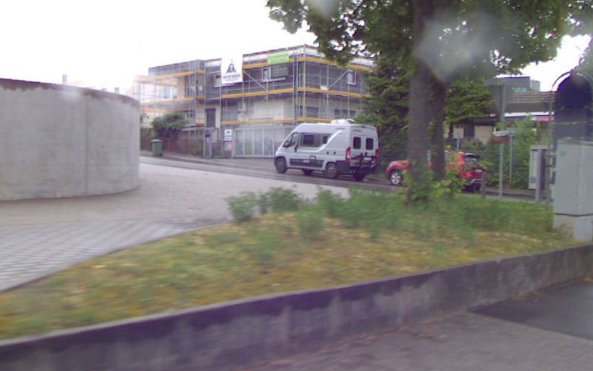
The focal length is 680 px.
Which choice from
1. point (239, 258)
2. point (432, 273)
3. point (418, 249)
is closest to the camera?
point (239, 258)

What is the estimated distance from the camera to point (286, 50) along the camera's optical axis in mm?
48262

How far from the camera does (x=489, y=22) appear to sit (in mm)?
12487

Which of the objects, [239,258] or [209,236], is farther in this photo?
[209,236]

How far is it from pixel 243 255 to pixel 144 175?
16.3 metres

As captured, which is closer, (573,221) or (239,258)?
(239,258)

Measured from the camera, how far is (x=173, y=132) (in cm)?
4838

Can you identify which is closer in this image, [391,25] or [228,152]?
[391,25]

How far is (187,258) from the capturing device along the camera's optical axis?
527 centimetres

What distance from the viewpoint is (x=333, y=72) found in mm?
50746

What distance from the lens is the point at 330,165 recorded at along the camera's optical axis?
31.9 meters

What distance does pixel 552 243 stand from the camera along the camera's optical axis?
8840 millimetres

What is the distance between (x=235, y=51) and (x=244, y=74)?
1.87 metres

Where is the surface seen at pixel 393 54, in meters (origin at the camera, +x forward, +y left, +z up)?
(14.82, -1.99, 2.66)

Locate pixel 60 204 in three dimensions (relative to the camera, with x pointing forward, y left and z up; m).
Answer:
(12.18, 4.37, -0.34)

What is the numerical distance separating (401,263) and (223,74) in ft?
155

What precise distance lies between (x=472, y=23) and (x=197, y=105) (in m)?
43.0

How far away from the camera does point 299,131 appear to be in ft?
109

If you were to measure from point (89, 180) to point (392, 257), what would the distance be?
10497 millimetres

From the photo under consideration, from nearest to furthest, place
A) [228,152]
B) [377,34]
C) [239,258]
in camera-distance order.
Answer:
[239,258] < [377,34] < [228,152]

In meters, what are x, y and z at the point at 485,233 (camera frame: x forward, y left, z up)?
(8.79, -2.25, -0.55)

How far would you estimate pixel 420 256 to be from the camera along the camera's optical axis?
692cm

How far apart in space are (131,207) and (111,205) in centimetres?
47
